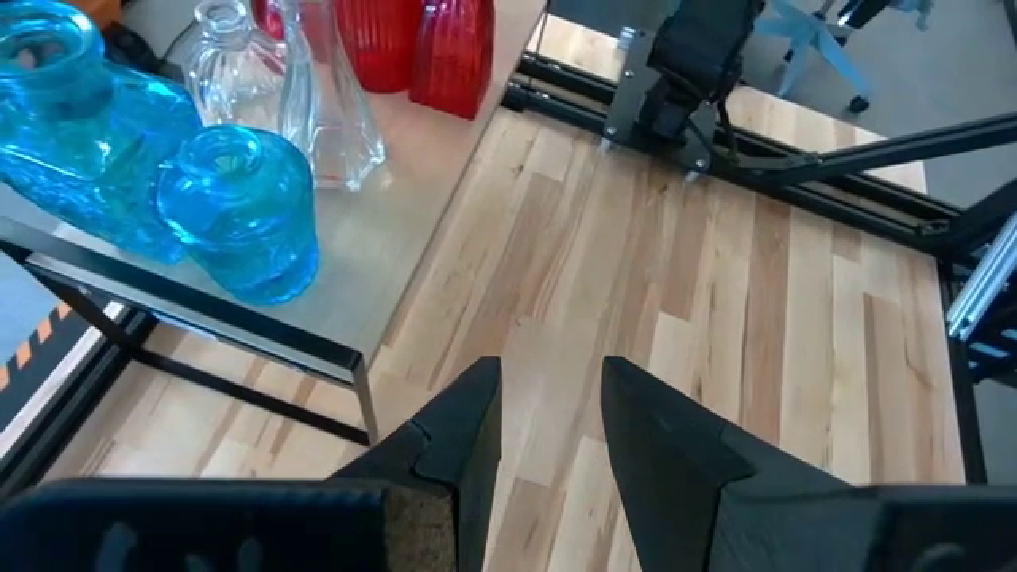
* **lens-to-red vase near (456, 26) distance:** 13.1 inches
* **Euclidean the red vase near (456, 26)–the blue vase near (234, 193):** 7.4 inches
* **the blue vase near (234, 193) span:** 3.8 inches
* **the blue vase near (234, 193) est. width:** 2.7 inches
